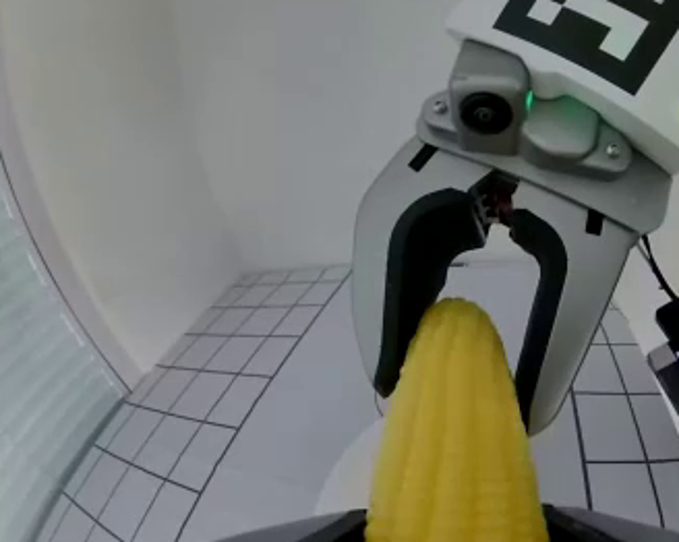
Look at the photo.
Which is closest to the camera between the point at (454, 503) and the point at (371, 127)?
A: the point at (454, 503) B: the point at (371, 127)
Answer:
A: the point at (454, 503)
Is the point at (185, 452) nearer the camera than the point at (520, 540) is?
A: No B: Yes
Answer:
A: No
What's the z-distance of the point at (559, 389) from the camera?
A: 16.6 cm B: 8.8 cm C: 31.2 cm
Answer:
B: 8.8 cm
Need to know the nearer one: the point at (553, 329) or the point at (344, 226).
A: the point at (553, 329) B: the point at (344, 226)
Answer:
A: the point at (553, 329)
The point at (344, 226) to the point at (559, 389), how far?
A: 21.2 cm B: 45.2 cm
Answer:
B: 45.2 cm
From the point at (553, 329), how far is the point at (371, 127)?
A: 27.5 cm B: 41.4 cm C: 12.2 cm D: 18.3 cm
Answer:
B: 41.4 cm
